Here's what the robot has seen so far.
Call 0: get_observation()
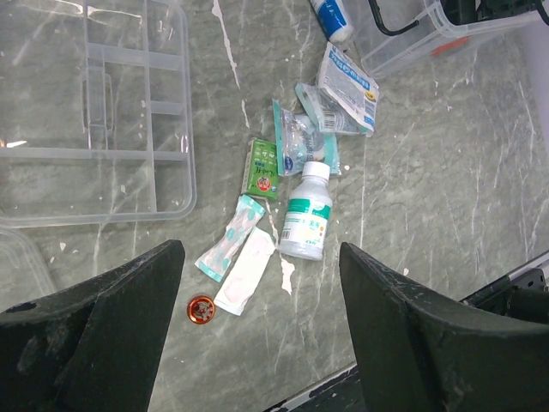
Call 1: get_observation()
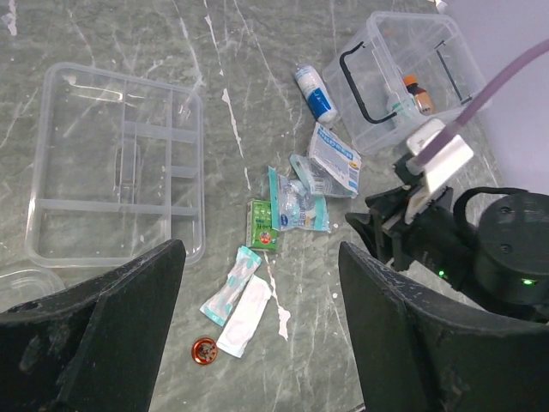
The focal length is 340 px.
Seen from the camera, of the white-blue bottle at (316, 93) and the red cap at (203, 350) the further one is the white-blue bottle.
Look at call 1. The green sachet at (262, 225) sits 39.2 centimeters from the camera.
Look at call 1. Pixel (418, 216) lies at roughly 30.0 centimeters from the camera.
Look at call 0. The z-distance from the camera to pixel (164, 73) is 32.5 centimeters.
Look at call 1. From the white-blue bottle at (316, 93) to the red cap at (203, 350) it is 36.4 centimeters.
